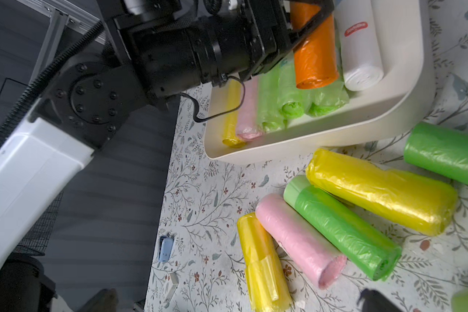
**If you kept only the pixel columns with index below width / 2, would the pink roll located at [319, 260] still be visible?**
No

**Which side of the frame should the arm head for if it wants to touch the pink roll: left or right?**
Right

